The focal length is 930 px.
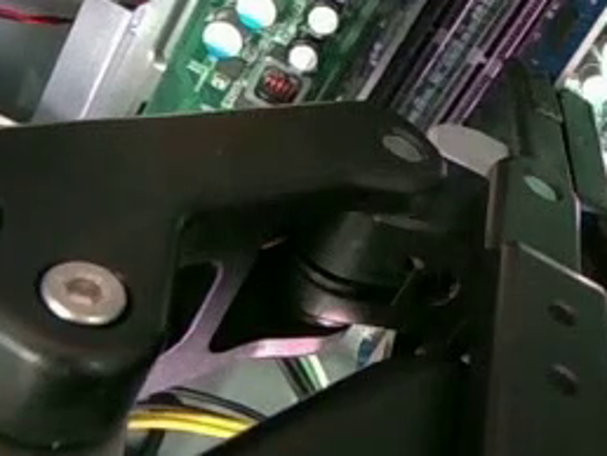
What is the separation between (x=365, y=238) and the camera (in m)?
0.11

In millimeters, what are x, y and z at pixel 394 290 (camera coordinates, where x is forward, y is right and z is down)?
(113, 11, 8)

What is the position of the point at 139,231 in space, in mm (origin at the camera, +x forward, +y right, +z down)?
(85, -14, 0)

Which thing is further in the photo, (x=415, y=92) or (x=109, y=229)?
(x=415, y=92)

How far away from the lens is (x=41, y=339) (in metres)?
0.07

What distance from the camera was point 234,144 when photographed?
0.10 meters

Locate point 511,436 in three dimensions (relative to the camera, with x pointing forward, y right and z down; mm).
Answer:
(73, 16, 16)

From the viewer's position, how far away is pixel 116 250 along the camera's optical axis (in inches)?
3.22

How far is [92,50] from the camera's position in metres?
0.21

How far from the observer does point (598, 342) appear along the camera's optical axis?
0.291 ft

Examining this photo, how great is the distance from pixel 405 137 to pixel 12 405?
0.06 meters

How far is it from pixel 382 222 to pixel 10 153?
0.04 meters

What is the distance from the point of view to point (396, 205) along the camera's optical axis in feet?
0.36

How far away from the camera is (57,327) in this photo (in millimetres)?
73

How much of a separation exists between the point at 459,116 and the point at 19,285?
0.14 m

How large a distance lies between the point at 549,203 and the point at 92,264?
0.06 metres

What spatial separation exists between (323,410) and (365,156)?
0.129 feet

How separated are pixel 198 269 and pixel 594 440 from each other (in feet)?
0.15

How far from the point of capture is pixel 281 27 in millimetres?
193
